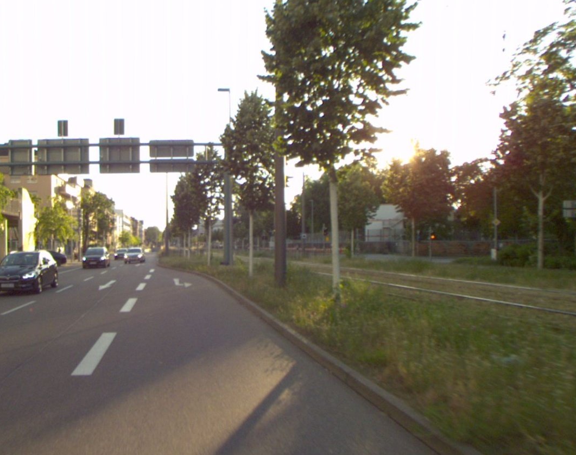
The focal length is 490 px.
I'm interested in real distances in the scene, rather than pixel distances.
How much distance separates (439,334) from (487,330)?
62cm

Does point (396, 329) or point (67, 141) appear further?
point (67, 141)

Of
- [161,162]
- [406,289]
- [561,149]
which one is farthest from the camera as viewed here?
[161,162]

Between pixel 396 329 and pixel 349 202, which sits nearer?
pixel 396 329

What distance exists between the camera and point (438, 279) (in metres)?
21.5

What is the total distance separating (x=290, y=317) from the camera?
10.3 m

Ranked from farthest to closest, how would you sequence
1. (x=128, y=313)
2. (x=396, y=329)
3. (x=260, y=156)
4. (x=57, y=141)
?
1. (x=57, y=141)
2. (x=260, y=156)
3. (x=128, y=313)
4. (x=396, y=329)

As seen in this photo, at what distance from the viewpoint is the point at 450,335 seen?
7.86 metres

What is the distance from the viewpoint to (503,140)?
73.3ft

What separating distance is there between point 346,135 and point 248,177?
9.98 m

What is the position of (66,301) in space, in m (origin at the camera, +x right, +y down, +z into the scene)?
(-6.94, 2.28, 14.21)

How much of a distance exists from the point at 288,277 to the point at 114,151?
14.8m

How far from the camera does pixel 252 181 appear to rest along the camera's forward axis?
1938 cm

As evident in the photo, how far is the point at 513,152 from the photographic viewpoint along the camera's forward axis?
2188 centimetres

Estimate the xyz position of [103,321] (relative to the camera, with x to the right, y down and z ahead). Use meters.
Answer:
(-4.14, 2.09, 10.31)

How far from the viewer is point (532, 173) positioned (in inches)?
920

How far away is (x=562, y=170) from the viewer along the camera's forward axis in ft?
70.1

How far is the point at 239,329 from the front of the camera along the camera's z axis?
32.2 ft

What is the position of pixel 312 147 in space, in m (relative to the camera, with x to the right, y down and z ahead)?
(0.32, -1.47, 9.64)

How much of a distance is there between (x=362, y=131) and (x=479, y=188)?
39179 mm

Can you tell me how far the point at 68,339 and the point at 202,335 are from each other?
2.50m

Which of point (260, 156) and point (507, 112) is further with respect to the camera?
point (507, 112)

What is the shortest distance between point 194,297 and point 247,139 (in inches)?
245
